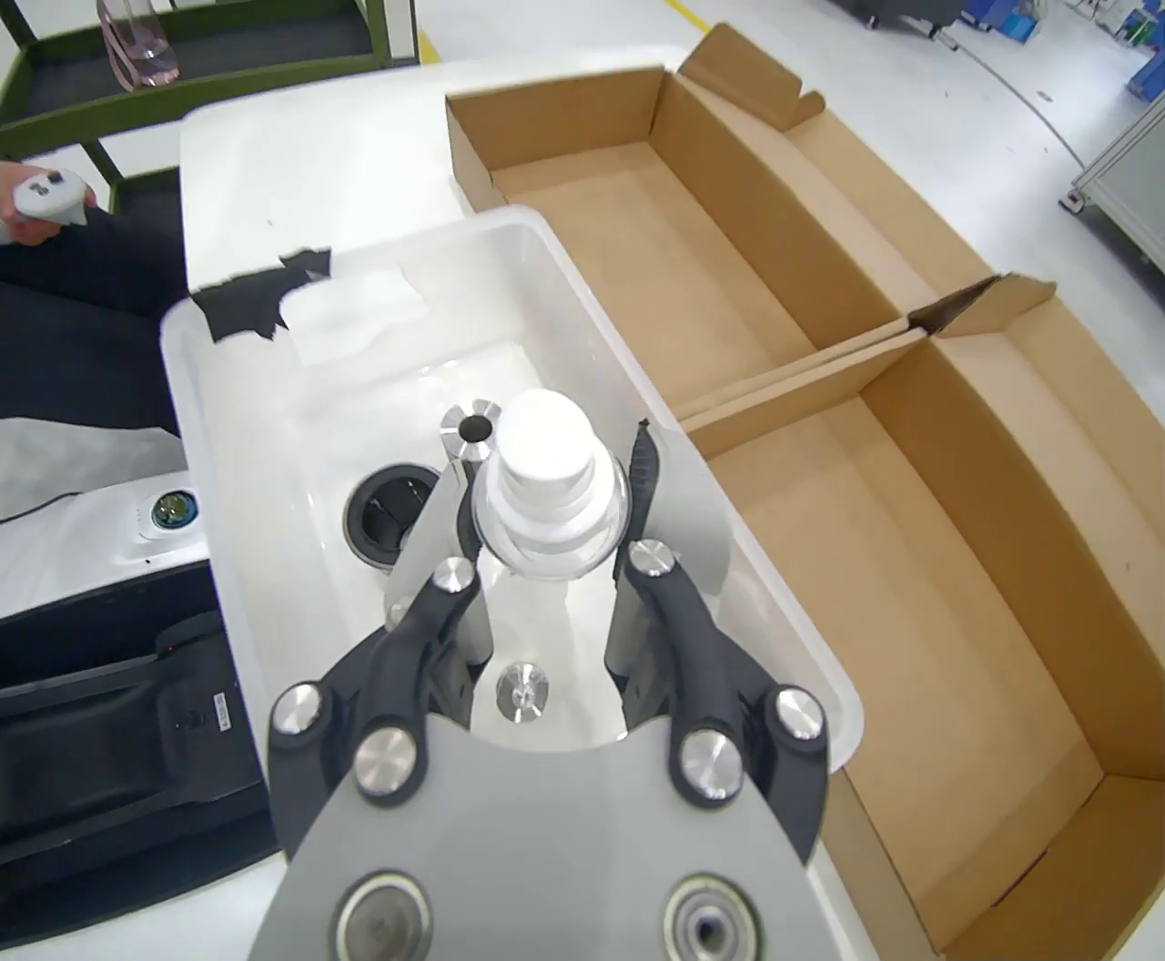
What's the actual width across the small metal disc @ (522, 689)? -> 2.8 cm, roughly.
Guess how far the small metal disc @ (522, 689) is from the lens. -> Roughly 23.6 cm from the viewpoint.
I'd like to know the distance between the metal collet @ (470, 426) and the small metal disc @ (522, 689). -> Somewhere around 14.6 cm.
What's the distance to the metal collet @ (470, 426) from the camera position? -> About 23.7 cm.
